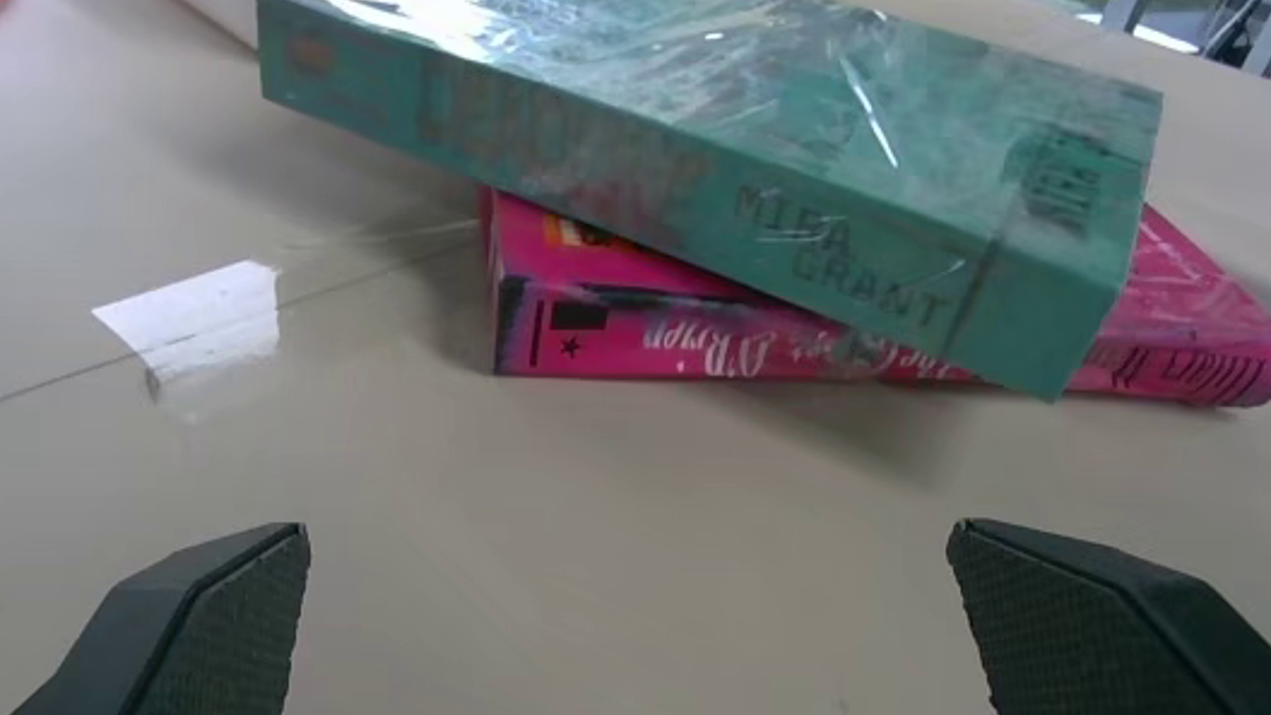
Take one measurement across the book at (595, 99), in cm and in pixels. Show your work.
Physical size ≈ 22.8 cm
Endpoints: (257, 3), (1130, 252)
Size in pixels = √((1130 - 257)² + (252 - 3)²) = 908 px
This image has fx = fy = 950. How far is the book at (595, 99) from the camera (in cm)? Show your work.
Distance from the camera = focal length · physical size / size in pixels = 950 · 22.8 / 908 = 23.9 cm
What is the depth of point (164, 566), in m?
0.083
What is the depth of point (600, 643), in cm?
18.3
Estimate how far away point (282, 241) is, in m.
0.277
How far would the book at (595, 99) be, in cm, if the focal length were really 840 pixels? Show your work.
Distance from the camera = focal length · physical size / size in pixels = 840 · 22.8 / 908 = 21.1 cm
